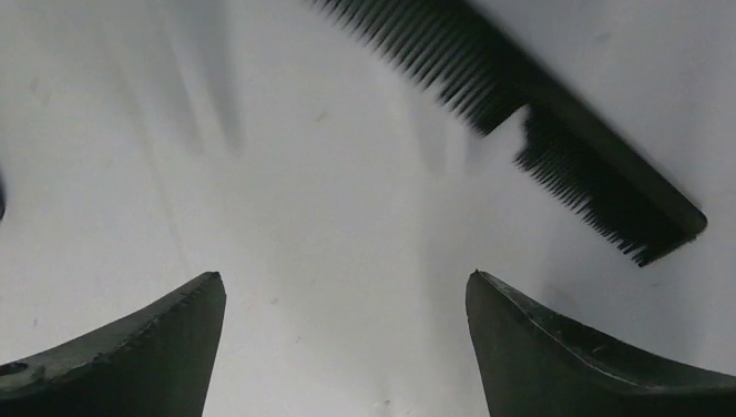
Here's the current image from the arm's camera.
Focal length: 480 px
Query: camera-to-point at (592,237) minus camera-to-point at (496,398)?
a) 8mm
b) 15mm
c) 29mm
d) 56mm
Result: d
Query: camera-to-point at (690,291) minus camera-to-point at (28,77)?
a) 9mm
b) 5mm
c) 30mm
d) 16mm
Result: c
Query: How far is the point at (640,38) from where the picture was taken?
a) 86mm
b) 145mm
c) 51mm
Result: b
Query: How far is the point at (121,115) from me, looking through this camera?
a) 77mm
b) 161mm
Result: b
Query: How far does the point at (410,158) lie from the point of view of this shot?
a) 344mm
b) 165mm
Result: b
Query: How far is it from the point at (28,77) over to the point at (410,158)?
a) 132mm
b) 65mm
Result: a
